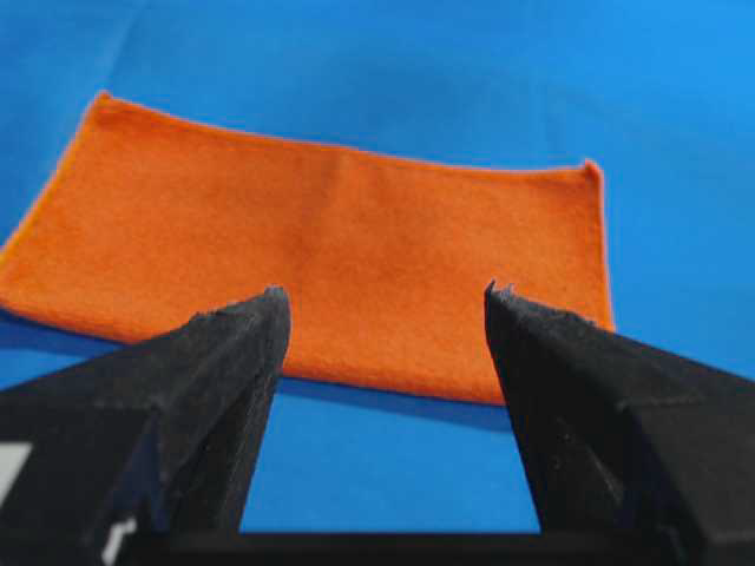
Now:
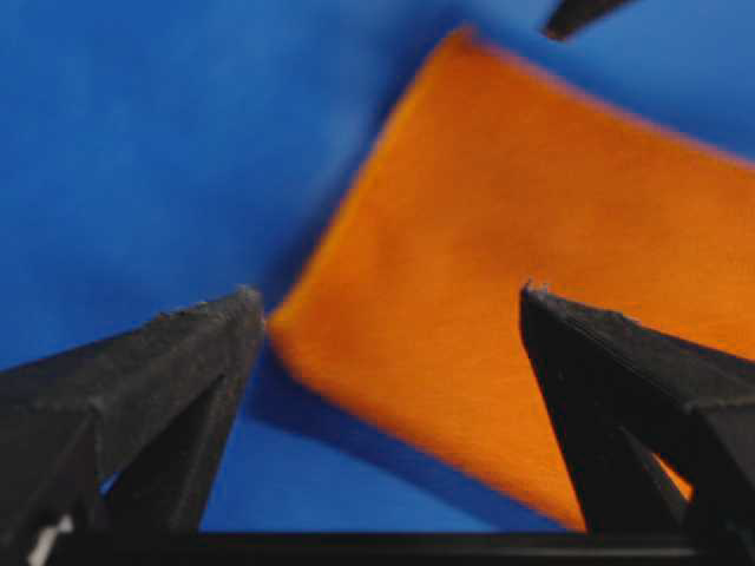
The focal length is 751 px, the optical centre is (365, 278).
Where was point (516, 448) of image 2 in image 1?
[165, 316]
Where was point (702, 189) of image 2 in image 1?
[278, 158]
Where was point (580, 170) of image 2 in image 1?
[202, 163]
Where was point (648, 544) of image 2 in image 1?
on the gripper
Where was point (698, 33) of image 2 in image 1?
[283, 76]
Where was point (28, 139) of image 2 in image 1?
out of view
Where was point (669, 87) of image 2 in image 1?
[263, 109]
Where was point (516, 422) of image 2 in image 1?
[165, 304]
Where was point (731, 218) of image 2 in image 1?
[297, 171]
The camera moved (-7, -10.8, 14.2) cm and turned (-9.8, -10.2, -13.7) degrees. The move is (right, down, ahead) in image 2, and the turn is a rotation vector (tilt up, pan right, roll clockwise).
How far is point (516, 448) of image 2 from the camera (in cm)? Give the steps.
Same point in image 1: (165, 316)
Lens distortion: small
With the camera's turn undone = (165, 316) rotated by (9.8, 10.2, 13.7) degrees = (313, 157)
Parallax in y = 157 - 448 = -291 px
Pixels from centre = 157 - 278 = -121 px
Depth = (focal length * move down - pixels from centre * move ahead) / parallax = (751 * (-10.8) - (-121) * 14.2) / (-291) = (-8110.8 - (-1718.2)) / (-291) = -6392.6 / (-291) = 22.0 cm
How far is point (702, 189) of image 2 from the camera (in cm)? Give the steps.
Same point in image 1: (278, 158)
Lens distortion: small
With the camera's turn undone = (278, 158) rotated by (9.8, 10.2, 13.7) degrees = (458, 20)
Parallax in x = 458 - 702 = -244 px
Pixels from centre = 458 - 365 = 93 px
Depth = (focal length * move right - pixels from centre * move ahead) / parallax = (751 * (-7) - 93 * 14.2) / (-244) = (-5257 - 1320.6) / (-244) = -6577.6 / (-244) = 27.0 cm
